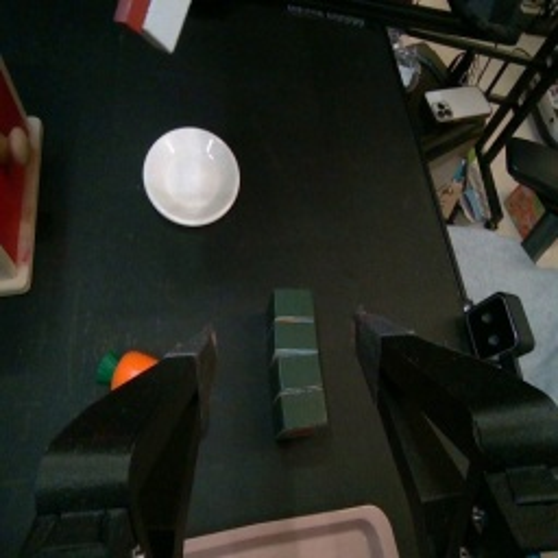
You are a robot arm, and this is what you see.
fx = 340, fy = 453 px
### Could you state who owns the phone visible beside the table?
The photo does not show who owns the phone.

### At what distance from the camera does the spot at pixel (245, 234) appear (inches)? Just the number.
13.9

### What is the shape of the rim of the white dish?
It is round.

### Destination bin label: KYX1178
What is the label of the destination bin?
The destination bin label is KYX1178.

### Is the distance from the camera to the green block near (297, 369) smaller than the distance from the camera to the spot at pixel (280, 44)? (yes/no)
yes

### Which is nearer to us in this shot, the spot at pixel (136, 310) or the spot at pixel (184, 129)?
spot at pixel (136, 310)

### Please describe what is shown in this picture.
A black gripper is positioned over a dark tabletop holding a row of green blocks, a small white bowl, an orange and green object, and part of a pale pink tray.

